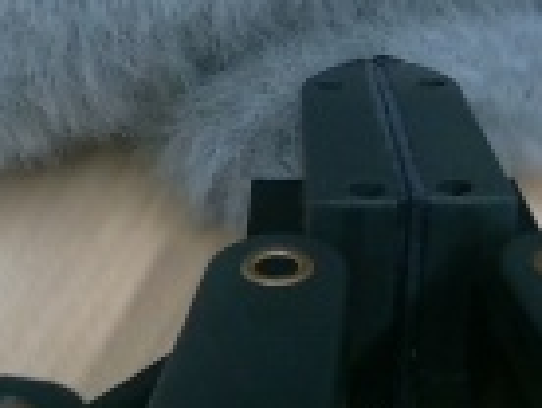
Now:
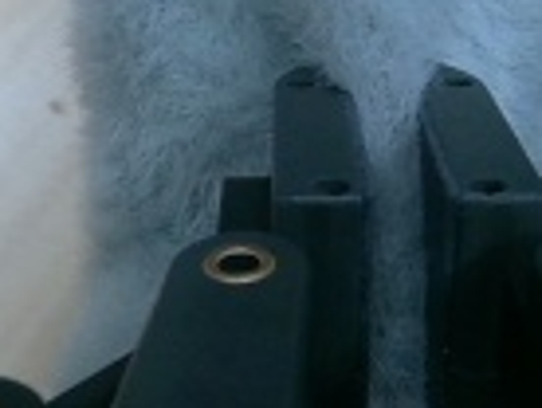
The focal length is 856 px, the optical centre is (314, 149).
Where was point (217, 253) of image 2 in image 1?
on the gripper
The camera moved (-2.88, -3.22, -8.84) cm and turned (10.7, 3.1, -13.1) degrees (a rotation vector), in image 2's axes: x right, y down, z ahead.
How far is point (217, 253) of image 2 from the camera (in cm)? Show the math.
Match in image 1: it moves with the camera, so can't triangulate
Depth by eye ≈ 7.9 cm
